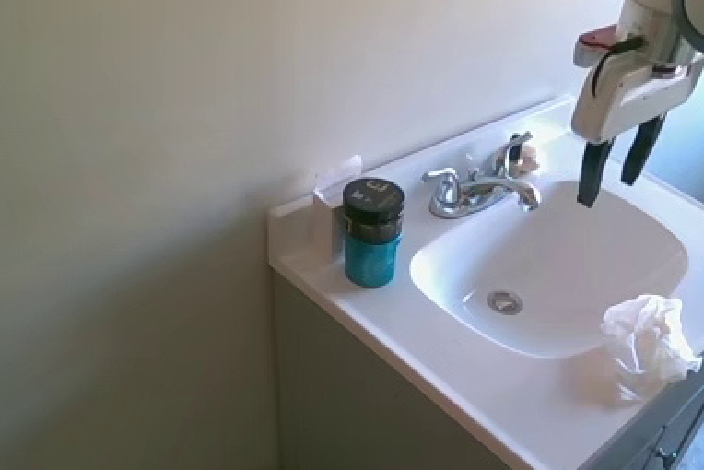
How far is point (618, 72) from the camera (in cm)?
69.0
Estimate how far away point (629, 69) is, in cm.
69.6
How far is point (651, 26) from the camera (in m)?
0.690
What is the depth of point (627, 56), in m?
0.704
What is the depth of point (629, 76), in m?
0.698
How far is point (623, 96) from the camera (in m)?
0.718
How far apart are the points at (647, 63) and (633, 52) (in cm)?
2.3
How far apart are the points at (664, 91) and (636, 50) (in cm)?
8.4
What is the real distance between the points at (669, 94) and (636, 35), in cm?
10.8
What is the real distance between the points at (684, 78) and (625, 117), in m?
0.111
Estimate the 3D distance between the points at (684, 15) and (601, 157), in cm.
19.8
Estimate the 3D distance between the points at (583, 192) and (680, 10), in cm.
25.4
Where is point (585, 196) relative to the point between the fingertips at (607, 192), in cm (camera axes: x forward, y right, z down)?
-3.6, -3.3, 1.0
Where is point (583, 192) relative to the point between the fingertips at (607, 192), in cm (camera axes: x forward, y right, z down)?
-3.7, -3.5, 0.6
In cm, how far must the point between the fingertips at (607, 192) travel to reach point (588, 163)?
7.9
